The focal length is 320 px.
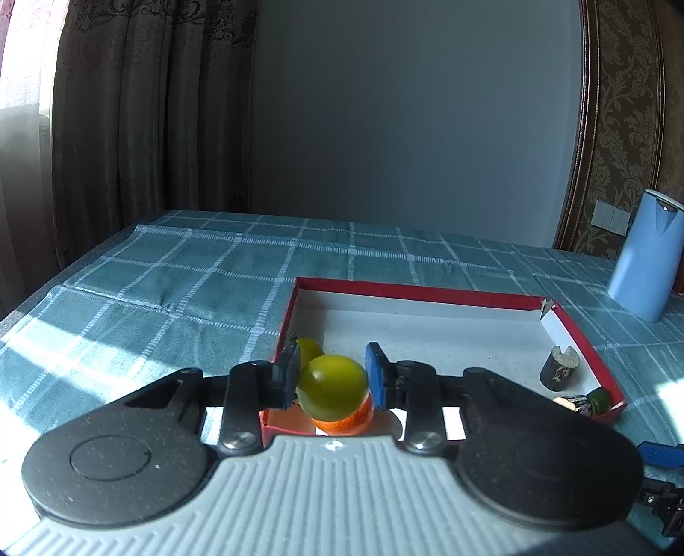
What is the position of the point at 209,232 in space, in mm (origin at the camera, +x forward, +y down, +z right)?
(485, -64, -202)

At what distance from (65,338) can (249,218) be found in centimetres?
41.1

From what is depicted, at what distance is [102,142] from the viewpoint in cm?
59.3

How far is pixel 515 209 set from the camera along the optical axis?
1.000 meters

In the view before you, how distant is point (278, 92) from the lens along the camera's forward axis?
1.080 metres

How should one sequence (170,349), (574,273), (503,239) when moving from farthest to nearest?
(503,239)
(574,273)
(170,349)

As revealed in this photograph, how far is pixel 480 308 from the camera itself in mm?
340

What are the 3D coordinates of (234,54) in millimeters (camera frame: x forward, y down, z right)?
(962, -821, -379)

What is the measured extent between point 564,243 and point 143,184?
1.300 meters

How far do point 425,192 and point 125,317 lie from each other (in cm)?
103.2

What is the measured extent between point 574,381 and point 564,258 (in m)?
0.472

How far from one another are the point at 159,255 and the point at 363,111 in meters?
0.902

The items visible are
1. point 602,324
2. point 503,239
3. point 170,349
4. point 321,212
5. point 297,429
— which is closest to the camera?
point 297,429

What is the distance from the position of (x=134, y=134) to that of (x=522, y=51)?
1238 millimetres

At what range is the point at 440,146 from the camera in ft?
3.308

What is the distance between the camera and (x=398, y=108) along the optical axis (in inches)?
39.23

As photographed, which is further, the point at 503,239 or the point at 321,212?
the point at 321,212

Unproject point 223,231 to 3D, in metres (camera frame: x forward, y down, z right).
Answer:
(0.488, -0.065, -0.178)

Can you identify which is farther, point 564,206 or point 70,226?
point 564,206

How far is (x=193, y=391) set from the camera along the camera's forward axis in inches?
3.16

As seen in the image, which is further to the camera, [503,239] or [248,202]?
[248,202]

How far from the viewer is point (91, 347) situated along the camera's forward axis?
0.231 m

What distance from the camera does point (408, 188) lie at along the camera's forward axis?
1.103m
